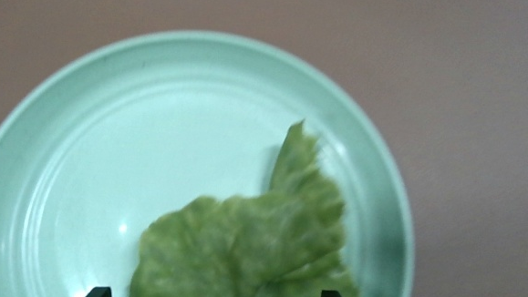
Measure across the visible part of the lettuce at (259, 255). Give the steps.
True size ≈ 9.3 cm
Opposite edges: (139, 255), (340, 255)
Apparent size = 340 - 139 = 201 px
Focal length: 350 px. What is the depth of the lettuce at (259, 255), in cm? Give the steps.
Distance from the camera = focal length × true size / apparent size = 350 × 9.3 / 201 = 16.2 cm
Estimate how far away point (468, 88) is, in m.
0.236
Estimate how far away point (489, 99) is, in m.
0.235
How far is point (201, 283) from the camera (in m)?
0.159
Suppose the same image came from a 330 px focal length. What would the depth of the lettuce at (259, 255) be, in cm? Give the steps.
Distance from the camera = focal length × true size / apparent size = 330 × 9.3 / 201 = 15.3 cm
